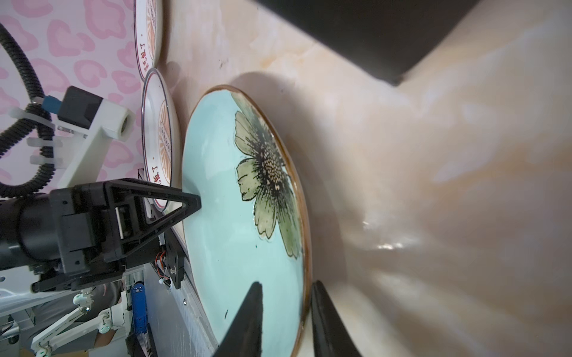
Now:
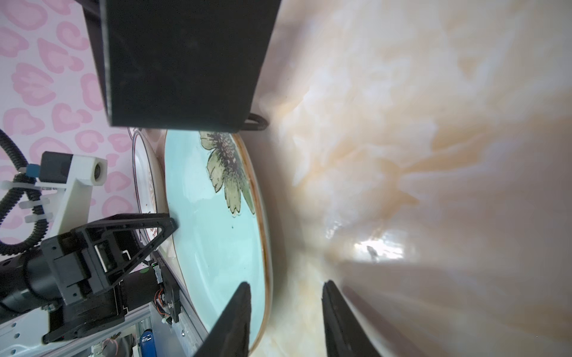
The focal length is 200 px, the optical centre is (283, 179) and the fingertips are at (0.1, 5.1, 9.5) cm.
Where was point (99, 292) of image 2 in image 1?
[110, 259]
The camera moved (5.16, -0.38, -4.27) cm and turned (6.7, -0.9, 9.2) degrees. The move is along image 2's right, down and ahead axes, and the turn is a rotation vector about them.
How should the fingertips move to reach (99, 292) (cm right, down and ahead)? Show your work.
Match in image 1: (110, 259)
Lens distortion: small, but non-square pixels can throw off triangulation
Estimated depth ≈ 20.2 cm
Right of the camera ≈ -18.6 cm
Down from the camera ≈ 10.7 cm
From the fingertips = (right, down, depth) - fingertips = (-18.6, 10.7, 20.2) - (0.1, 5.1, 9.5) = (-18.7, 5.6, 10.7) cm
If I closed now, would that point be between the fingertips? no
